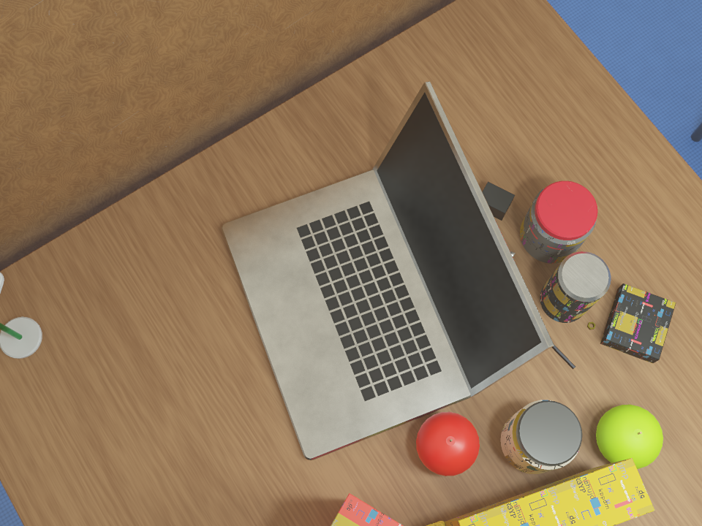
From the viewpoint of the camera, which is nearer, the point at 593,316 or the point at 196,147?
the point at 593,316

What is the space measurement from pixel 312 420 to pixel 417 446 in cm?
14.3

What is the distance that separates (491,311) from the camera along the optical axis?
1.025 meters

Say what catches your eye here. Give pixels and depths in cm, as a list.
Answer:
- box (638, 323): 113.7 cm
- block (497, 199): 119.0 cm

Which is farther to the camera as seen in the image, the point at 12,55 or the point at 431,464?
the point at 431,464

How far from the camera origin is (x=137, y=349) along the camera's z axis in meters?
1.162

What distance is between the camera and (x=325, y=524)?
1.091 m

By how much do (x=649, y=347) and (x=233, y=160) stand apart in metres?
0.638

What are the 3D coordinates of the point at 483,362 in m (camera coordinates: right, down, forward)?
(0.168, 0.126, 1.073)

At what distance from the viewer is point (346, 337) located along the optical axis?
115.1 centimetres

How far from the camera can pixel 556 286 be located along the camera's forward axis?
42.38 inches

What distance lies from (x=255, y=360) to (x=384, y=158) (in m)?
0.331

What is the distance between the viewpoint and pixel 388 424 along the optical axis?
1.116 m

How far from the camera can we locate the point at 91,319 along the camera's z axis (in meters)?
1.175

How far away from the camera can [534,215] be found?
1116mm

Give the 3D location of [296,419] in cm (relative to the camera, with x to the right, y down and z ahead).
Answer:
(-7.2, 20.7, 111.9)

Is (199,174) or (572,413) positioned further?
(199,174)

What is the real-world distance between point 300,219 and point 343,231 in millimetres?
64
